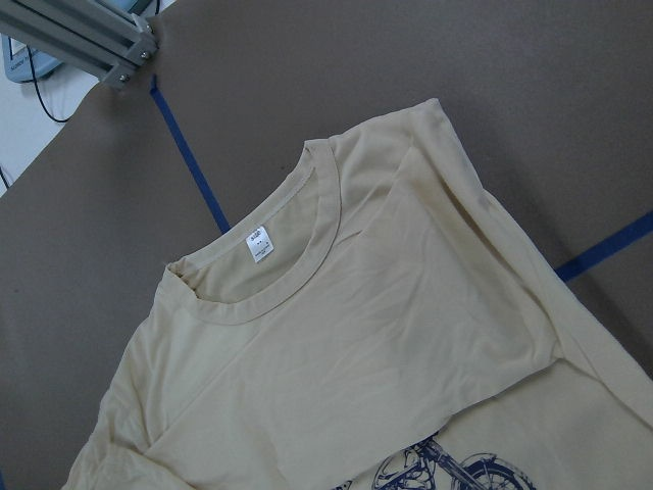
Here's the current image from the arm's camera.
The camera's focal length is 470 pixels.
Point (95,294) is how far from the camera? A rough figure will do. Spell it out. forty-eight centimetres
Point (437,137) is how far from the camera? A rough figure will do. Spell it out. thirty-two centimetres
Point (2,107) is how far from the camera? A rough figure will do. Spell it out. seventy-five centimetres
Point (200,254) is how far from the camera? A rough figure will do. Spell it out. forty-two centimetres
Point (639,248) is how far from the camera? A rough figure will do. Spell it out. twenty-eight centimetres
